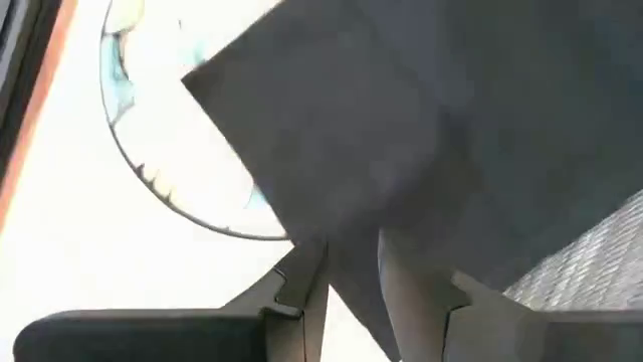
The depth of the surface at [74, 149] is 232 mm.
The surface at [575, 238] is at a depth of 197 mm.
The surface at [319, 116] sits 206 mm from the camera.
